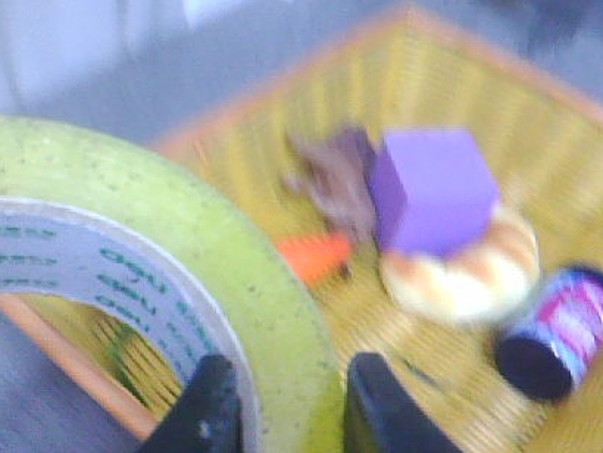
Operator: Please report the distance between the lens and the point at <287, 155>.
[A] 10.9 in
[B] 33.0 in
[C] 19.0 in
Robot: [C] 19.0 in
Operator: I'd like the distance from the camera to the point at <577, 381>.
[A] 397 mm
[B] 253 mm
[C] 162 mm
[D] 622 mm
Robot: [A] 397 mm
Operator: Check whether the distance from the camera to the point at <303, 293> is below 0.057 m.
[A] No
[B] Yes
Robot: [A] No
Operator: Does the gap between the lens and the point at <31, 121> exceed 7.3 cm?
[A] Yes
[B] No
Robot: [A] Yes
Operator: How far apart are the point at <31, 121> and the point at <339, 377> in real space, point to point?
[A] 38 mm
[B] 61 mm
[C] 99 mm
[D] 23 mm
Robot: [B] 61 mm
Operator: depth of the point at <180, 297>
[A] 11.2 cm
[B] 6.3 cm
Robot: [A] 11.2 cm
